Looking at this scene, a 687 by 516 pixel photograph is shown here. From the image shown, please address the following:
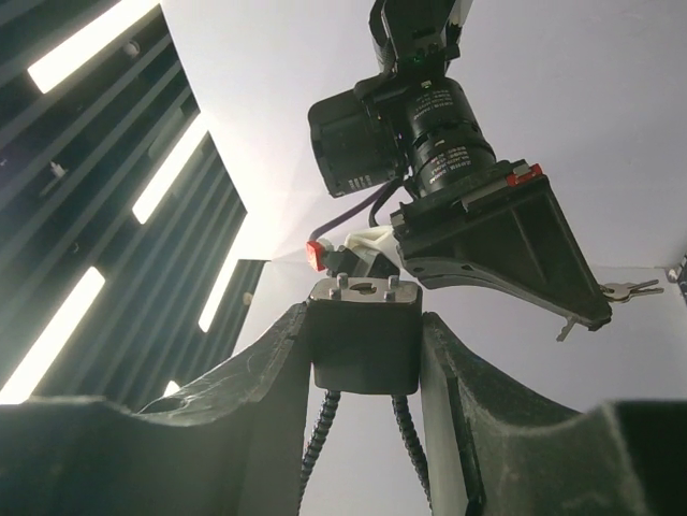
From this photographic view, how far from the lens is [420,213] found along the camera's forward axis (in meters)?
0.28

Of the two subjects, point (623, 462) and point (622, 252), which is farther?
point (622, 252)

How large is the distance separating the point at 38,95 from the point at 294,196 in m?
2.31

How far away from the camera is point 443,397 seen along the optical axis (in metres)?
0.09

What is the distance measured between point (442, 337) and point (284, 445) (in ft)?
0.15

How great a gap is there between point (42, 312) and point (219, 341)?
1.14m

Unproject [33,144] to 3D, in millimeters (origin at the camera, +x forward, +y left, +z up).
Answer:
(2595, 1664, 610)

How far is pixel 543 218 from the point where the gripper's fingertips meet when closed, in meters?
0.17

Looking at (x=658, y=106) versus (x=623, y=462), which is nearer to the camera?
(x=623, y=462)

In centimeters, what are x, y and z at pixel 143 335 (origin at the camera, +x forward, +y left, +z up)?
(274.6, 115.0, -45.0)

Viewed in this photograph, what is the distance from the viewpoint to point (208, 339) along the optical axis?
3197 mm

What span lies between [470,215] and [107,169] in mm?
3089

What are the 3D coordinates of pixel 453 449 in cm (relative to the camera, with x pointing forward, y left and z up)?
(7.7, -1.9, -3.2)

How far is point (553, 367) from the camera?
0.89 meters

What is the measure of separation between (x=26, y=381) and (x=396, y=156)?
244.4 cm

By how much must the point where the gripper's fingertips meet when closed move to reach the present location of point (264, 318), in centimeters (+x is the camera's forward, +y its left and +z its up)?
(94.0, 18.7, -12.1)

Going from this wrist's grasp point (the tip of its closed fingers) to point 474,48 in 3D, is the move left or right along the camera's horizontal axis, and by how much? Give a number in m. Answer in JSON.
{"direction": "right", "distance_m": 0.208}

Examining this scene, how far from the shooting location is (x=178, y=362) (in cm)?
292.8

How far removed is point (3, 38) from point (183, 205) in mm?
1265

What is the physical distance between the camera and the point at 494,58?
0.75 m

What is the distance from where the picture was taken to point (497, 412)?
67 mm

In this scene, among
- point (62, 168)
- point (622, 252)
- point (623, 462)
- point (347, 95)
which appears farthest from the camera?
point (62, 168)

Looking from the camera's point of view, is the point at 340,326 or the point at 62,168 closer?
the point at 340,326

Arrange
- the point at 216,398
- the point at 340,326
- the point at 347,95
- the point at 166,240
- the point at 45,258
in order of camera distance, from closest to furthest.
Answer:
the point at 216,398 < the point at 340,326 < the point at 347,95 < the point at 45,258 < the point at 166,240

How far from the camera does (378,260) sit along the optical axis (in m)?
0.32

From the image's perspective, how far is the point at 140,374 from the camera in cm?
267.7

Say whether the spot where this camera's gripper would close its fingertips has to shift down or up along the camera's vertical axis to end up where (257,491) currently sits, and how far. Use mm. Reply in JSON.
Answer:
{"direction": "down", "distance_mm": 17}
